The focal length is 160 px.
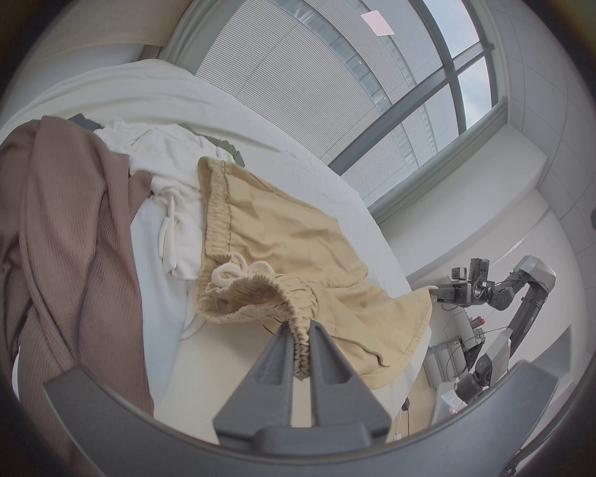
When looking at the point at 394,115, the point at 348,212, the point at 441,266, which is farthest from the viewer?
the point at 441,266

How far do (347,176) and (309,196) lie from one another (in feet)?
4.124

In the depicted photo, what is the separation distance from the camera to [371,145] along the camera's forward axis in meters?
1.202

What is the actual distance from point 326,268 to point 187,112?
53.3cm

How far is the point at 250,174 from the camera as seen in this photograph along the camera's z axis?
26.1 centimetres

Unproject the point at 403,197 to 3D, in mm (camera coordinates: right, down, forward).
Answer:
(1238, -482, 1642)

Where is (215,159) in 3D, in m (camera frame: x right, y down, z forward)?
(-0.107, -0.104, 0.184)

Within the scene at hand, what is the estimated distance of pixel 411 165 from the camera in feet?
5.089

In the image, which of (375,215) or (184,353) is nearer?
(184,353)

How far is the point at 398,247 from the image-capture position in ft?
6.081

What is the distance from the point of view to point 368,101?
1011mm

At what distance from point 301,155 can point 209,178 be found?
2.534ft

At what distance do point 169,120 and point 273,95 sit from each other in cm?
101.1

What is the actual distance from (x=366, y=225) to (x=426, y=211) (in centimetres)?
143.2

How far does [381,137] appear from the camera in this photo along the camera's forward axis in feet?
3.772

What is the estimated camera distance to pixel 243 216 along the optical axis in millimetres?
192

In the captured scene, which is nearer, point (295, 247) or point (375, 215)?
point (295, 247)

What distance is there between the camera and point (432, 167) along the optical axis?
1329mm

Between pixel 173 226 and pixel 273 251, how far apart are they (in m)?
0.122

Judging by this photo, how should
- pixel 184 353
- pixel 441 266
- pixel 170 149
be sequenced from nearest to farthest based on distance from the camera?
pixel 184 353
pixel 170 149
pixel 441 266

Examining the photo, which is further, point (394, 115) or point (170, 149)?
point (394, 115)

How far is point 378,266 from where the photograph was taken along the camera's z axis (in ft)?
2.081

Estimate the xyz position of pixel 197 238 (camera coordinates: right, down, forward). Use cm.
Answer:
(-10.4, -0.1, 15.1)
